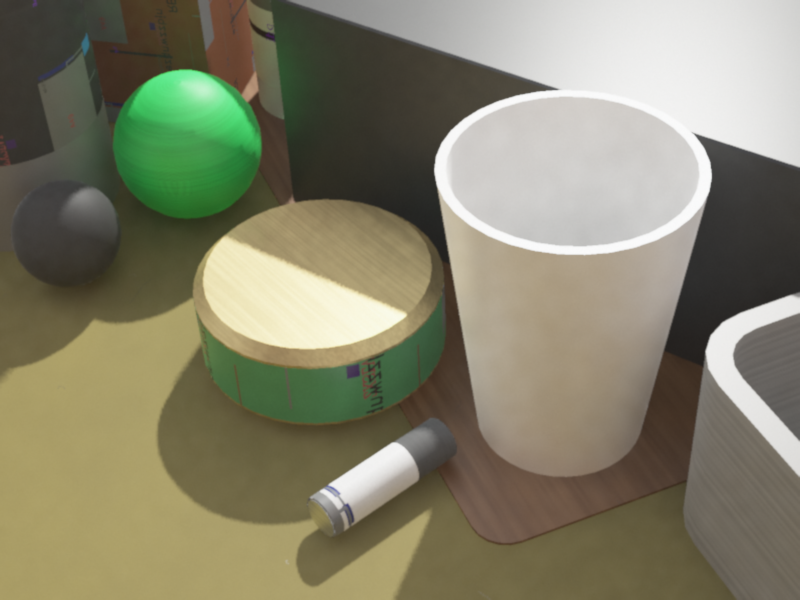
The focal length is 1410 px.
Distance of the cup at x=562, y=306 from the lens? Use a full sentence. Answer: The cup at x=562, y=306 sits 38.7 cm from the camera.
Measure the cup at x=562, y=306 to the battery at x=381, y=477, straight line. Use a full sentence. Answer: The Euclidean distance from the cup at x=562, y=306 to the battery at x=381, y=477 measures 8.6 cm.
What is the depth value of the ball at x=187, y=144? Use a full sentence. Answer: The distance between the lens and the ball at x=187, y=144 is 51.7 cm.
